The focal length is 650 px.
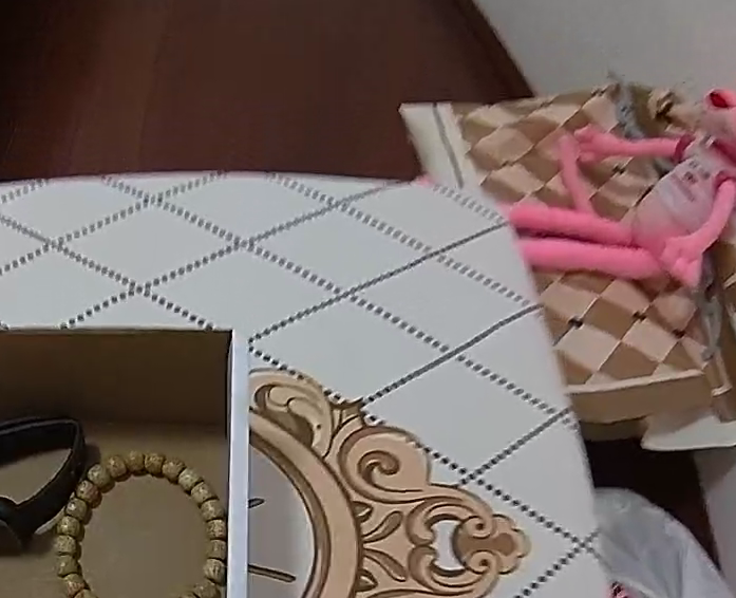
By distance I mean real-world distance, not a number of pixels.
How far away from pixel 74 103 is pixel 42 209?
3.084 ft

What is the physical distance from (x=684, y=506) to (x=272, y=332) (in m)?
0.67

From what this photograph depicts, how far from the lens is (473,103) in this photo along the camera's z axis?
1.35 meters

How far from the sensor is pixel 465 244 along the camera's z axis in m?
0.39

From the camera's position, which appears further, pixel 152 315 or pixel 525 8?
pixel 525 8

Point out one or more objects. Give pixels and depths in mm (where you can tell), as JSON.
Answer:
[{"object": "pink plush toy", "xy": [645, 204], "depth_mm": 728}, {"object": "black watch", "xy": [6, 484]}, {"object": "beaded bracelet", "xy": [144, 542]}]

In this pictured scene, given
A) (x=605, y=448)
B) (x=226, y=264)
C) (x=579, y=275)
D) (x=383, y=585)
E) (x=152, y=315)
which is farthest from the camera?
(x=605, y=448)

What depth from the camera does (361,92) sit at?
1294mm

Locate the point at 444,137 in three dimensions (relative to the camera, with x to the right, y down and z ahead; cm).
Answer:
(10.2, -21.0, 82.4)

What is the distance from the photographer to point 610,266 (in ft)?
2.37

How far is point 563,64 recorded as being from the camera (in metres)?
1.14

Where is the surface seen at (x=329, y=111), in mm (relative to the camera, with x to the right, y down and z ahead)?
(-61, -365, 1229)

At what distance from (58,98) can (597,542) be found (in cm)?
123.5

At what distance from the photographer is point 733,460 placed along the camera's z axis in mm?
694

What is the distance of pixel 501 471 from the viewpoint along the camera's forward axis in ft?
0.97

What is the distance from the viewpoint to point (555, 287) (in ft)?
2.32

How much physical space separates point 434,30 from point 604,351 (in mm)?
1148

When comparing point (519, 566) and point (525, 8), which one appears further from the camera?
point (525, 8)
